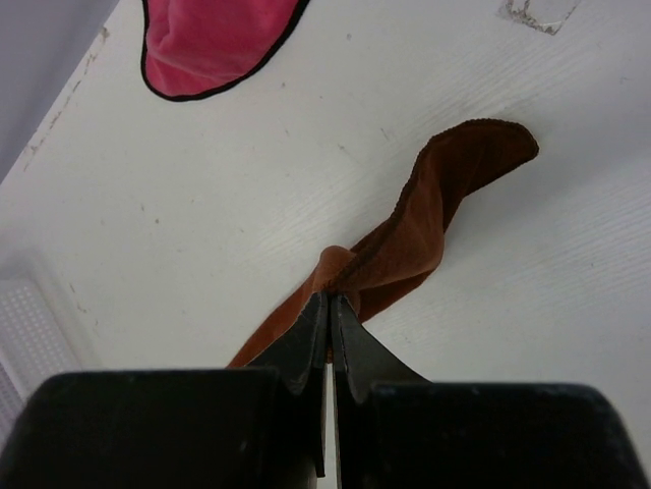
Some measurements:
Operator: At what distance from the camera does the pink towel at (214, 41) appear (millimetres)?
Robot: 329 millimetres
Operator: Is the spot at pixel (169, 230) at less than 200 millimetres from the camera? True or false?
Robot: false
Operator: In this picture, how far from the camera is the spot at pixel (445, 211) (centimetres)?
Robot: 32.4 centimetres
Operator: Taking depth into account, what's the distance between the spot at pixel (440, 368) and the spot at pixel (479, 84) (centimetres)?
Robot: 25.9 centimetres
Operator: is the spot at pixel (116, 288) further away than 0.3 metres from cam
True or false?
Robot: true
